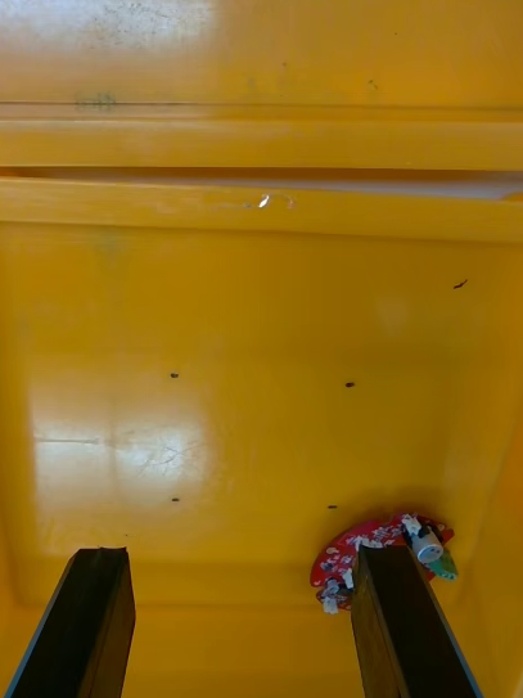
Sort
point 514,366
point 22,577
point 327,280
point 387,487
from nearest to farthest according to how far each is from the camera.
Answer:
1. point 327,280
2. point 514,366
3. point 387,487
4. point 22,577

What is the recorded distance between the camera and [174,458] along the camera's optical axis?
0.293m

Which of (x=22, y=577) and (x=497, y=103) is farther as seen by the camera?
(x=22, y=577)

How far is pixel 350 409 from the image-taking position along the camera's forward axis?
0.932 feet

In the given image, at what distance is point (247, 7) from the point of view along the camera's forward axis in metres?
0.198

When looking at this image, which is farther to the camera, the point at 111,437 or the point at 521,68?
the point at 111,437

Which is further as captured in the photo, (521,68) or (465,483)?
(465,483)

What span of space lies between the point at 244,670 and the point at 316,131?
12.28 inches

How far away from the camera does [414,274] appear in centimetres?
25.1

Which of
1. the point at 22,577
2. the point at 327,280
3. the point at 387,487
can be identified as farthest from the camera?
the point at 22,577

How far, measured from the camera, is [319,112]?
21.5 centimetres

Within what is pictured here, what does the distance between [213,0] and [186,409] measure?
0.195 meters

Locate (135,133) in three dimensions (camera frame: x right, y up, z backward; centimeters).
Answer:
(-4.0, 6.9, -15.7)

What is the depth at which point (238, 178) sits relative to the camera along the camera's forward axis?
0.554 ft

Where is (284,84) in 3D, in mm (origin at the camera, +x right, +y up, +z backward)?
(10, 114, -211)

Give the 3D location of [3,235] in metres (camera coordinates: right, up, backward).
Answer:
(-0.123, 0.054, -0.233)

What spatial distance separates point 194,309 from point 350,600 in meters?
0.220

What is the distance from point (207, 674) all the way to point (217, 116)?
1.035 feet

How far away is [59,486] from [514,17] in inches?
12.93

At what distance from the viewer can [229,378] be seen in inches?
10.71

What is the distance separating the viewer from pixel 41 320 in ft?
0.829

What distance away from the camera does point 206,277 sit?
246mm

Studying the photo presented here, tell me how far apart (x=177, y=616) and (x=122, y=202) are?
0.945 ft
